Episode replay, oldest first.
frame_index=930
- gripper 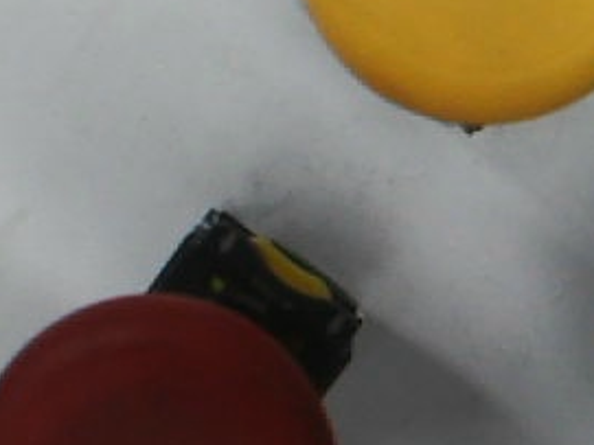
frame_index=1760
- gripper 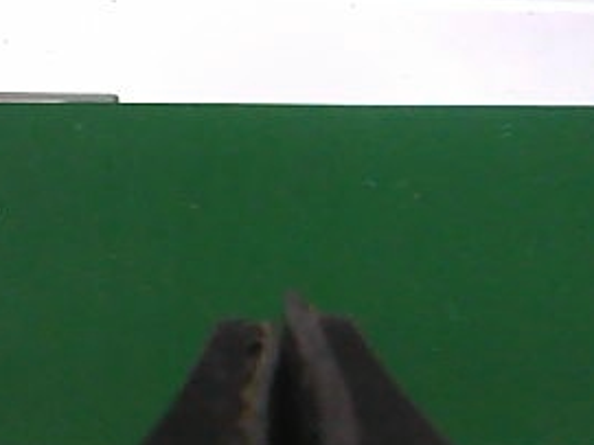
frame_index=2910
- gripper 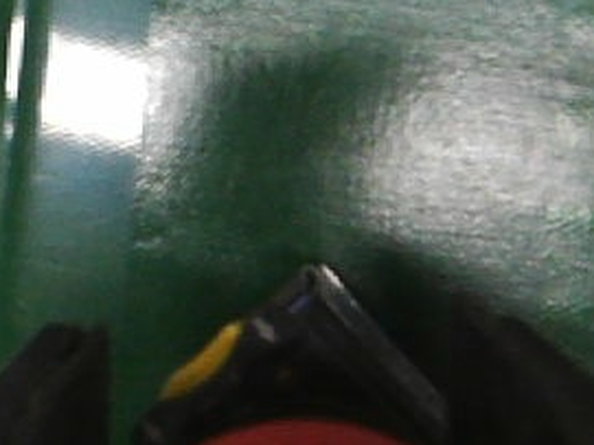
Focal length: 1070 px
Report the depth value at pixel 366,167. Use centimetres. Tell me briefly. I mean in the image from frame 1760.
37.9 centimeters.
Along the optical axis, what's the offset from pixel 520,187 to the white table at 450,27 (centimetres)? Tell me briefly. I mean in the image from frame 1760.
Roughly 18.2 centimeters farther from the camera.
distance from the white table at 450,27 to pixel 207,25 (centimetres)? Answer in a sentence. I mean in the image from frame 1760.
I get 12.8 centimeters.
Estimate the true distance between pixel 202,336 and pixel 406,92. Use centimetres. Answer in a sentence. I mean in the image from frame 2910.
That's roughly 5.0 centimeters.
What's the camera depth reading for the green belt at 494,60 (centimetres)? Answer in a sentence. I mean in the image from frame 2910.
The camera is 16.5 centimeters from the green belt at 494,60.
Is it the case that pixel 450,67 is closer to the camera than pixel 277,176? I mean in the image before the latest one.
Nope
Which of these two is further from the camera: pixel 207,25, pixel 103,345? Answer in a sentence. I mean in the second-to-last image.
The more distant is pixel 207,25.
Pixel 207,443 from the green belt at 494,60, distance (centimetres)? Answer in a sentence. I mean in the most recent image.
I get 8.4 centimeters.
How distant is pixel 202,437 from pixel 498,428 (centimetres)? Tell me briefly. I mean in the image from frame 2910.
About 3.7 centimeters.
